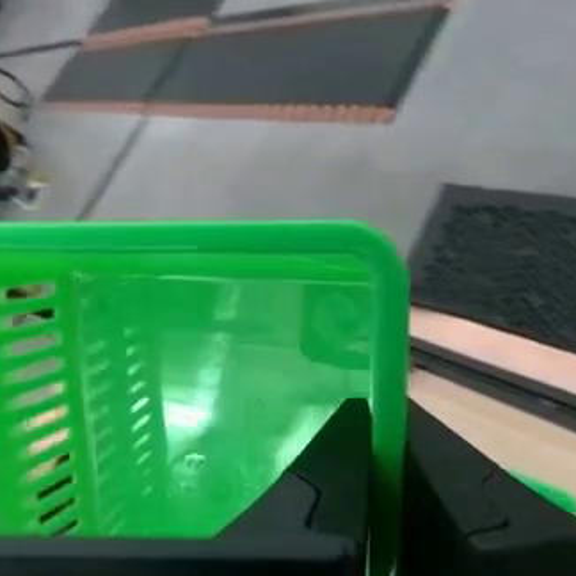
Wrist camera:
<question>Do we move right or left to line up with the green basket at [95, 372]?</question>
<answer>Left</answer>
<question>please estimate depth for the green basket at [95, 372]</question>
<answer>Around 167 mm</answer>
